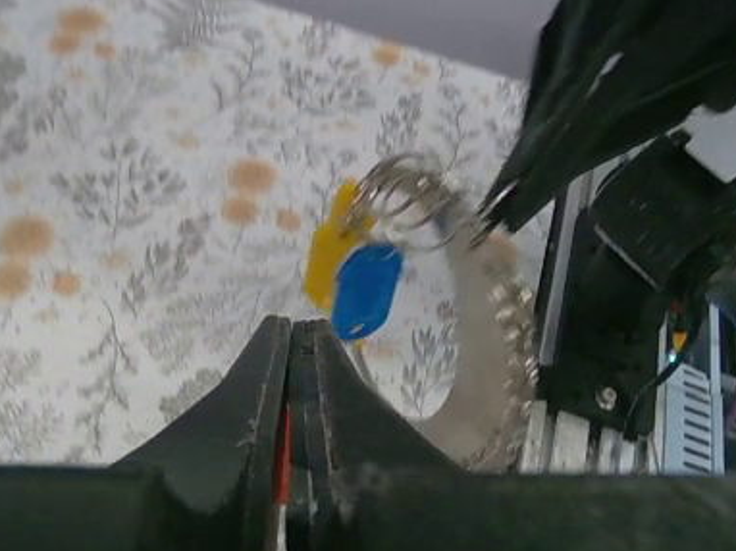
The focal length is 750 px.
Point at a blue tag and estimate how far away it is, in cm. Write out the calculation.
Pixel: (367, 280)
Opposite edges: (338, 283), (392, 300)
Size in pixels = √((392 − 338)² + (300 − 283)²) = 57 px
Physical size ≈ 1.8 cm
Distance from the camera = focal length × physical size ÷ size in pixels = 750 × 1.8 ÷ 57 = 23.7 cm
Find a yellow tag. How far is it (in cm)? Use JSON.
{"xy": [332, 241], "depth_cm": 22.8}
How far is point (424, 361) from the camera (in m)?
0.517
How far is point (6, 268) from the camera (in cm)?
52.7
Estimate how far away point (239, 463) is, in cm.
7.6
